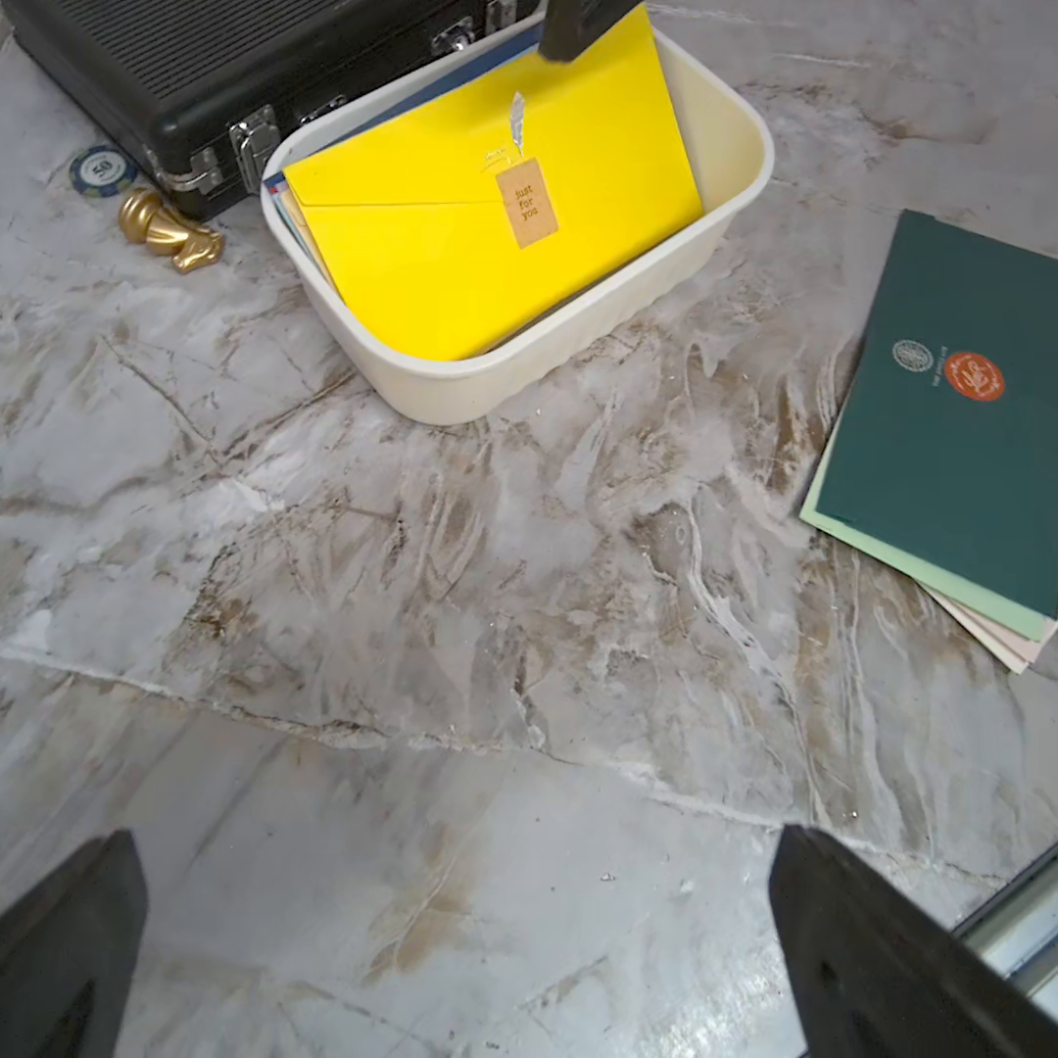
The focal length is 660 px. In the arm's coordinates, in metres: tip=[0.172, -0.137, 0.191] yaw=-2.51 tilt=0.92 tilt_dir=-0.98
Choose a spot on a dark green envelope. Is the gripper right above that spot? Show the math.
Dark green envelope: pixel (955, 412)
Where the gripper would land: (432, 848)
Error right in the image: about 0.268 m
Error up in the image: about 0.189 m
Image right, in the arm's axes = (cos(yaw), sin(yaw)) = (cos(-2.51), sin(-2.51)) = (-0.807, -0.590)
Image up, in the arm's axes = (-sin(yaw), cos(yaw)) = (0.590, -0.807)
Move = error right * image right + error up * image up = 0.268 * (-0.807, -0.590) + 0.189 * (0.590, -0.807) = (-0.105, -0.311) m
New position = tip + move = (0.172, -0.137) + (-0.105, -0.311) = (0.067, -0.448) m
Length of the move = sqrt((-0.105)^2 + (-0.311)^2) = 0.328 m
Lined up (within 0.02 m)? 0.328 >= 0.02, so no
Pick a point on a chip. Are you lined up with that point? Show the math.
Chip: pixel (105, 169)
Where the gripper would land: (432, 848)
Error right in the image: about -0.202 m
Error up in the image: about 0.341 m
Image right, in the arm's axes = (cos(yaw), sin(yaw)) = (cos(-2.51), sin(-2.51)) = (-0.807, -0.590)
Image up, in the arm's axes = (-sin(yaw), cos(yaw)) = (0.590, -0.807)
Move = error right * image right + error up * image up = -0.202 * (-0.807, -0.590) + 0.341 * (0.590, -0.807) = (0.364, -0.156) m
New position = tip + move = (0.172, -0.137) + (0.364, -0.156) = (0.536, -0.293) m
Length of the move = sqrt(0.364^2 + (-0.156)^2) = 0.396 m
Lined up (within 0.02 m)? 0.396 >= 0.02, so no
